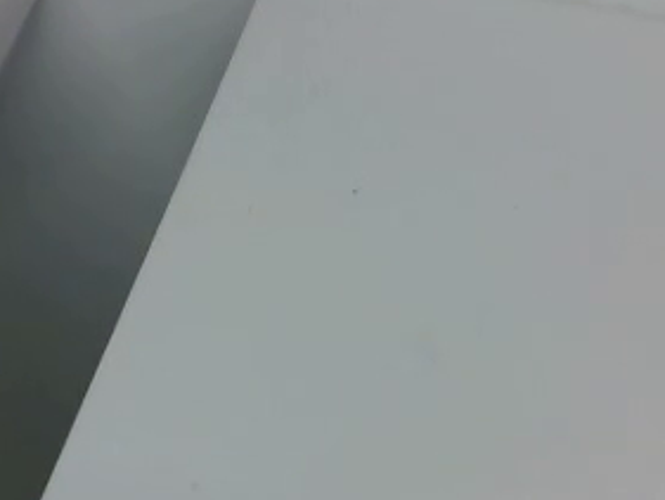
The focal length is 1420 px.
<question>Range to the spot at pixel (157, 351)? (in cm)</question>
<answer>~38.2 centimeters</answer>
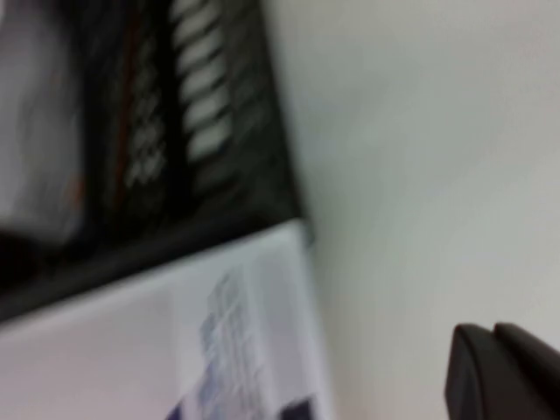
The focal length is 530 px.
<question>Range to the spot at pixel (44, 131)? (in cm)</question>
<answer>~33.2 centimeters</answer>
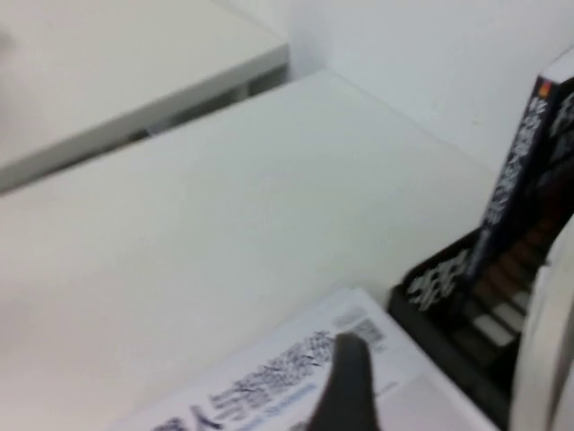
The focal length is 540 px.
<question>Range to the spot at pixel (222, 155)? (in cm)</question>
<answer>~64.0 centimeters</answer>
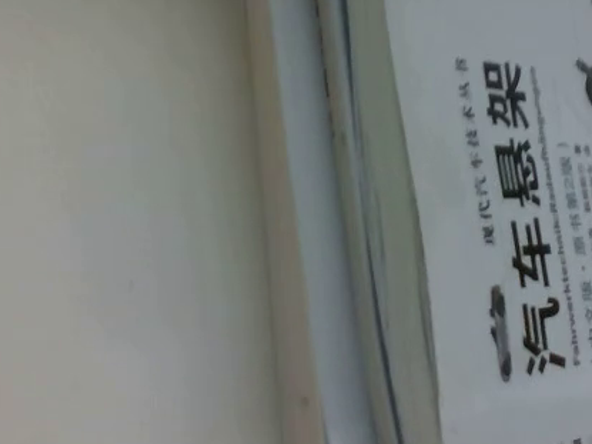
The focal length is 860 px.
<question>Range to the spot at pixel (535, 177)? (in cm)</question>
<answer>~31.0 centimeters</answer>
